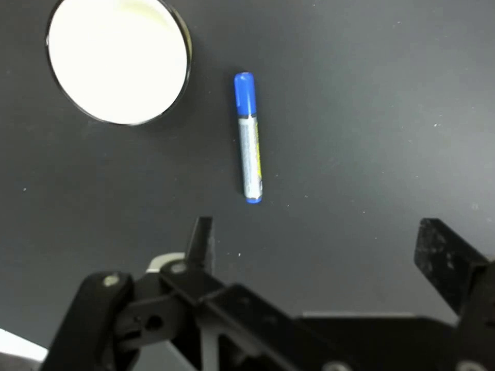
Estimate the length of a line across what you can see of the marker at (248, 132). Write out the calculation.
Real span ≈ 12.7 cm
Endpoints: (243, 73), (254, 203)
Apparent span = √((254 − 243)² + (203 − 73)²) = 130 px
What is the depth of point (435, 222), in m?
0.148
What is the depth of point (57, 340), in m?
0.085
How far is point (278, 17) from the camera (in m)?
0.327
